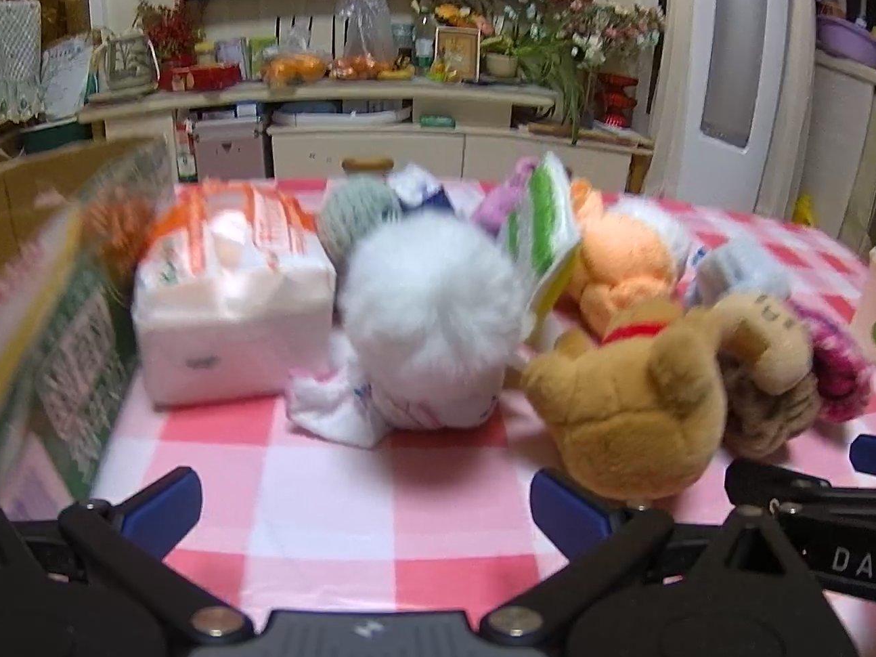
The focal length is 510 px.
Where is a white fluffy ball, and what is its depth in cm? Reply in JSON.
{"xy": [432, 313], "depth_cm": 17.1}
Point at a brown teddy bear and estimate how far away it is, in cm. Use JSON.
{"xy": [629, 401], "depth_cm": 17.3}
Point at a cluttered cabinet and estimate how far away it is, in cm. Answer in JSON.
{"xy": [317, 103], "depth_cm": 132.7}
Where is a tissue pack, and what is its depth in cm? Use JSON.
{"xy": [233, 300], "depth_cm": 21.0}
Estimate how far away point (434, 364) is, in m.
0.175
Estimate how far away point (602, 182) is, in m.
1.374
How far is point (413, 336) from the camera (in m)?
0.173
